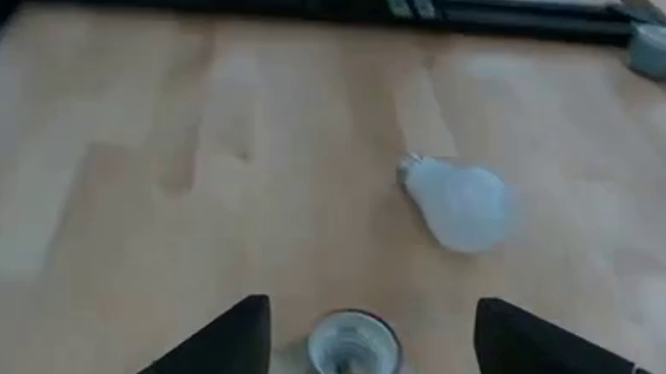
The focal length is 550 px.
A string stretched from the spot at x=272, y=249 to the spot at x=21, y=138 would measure 22 cm.
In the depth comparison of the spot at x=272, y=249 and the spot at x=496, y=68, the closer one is the spot at x=272, y=249.
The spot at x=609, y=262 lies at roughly 41 cm from the camera.
